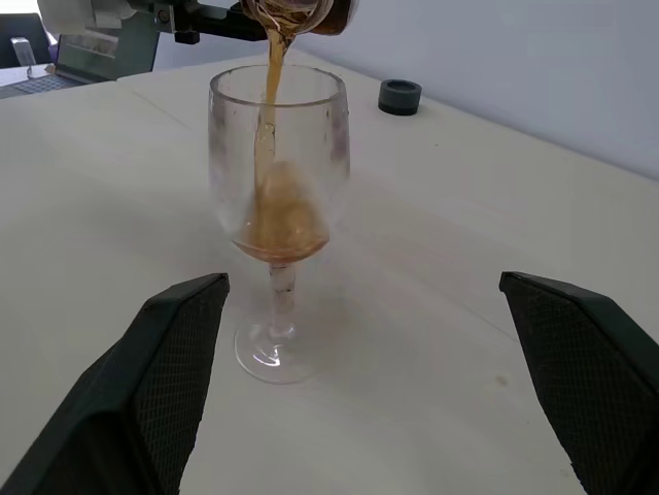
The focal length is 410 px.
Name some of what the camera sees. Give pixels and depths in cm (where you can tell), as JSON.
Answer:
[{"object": "glass", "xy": [278, 207]}, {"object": "small dark cap", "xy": [401, 95], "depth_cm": 62.0}]

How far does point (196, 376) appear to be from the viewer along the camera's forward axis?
3.09 inches

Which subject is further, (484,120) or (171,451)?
(484,120)

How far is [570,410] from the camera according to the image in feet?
0.25

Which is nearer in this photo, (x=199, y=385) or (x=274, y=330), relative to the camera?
(x=199, y=385)

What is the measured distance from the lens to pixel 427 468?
0.22m

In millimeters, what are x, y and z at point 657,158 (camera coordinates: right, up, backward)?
(447, 118, -539)

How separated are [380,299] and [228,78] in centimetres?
20.5

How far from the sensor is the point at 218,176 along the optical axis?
7.41 inches

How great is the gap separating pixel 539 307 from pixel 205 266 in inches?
11.43

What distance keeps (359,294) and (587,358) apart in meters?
0.26

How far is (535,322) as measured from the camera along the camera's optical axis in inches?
3.44

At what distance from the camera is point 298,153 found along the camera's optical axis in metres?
0.18

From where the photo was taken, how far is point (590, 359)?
0.07 metres

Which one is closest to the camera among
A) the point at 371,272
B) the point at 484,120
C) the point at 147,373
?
the point at 147,373

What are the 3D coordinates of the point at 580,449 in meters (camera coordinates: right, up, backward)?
(0.046, -0.037, -0.073)

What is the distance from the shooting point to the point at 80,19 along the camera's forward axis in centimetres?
23.4

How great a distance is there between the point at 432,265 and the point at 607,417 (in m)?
0.30
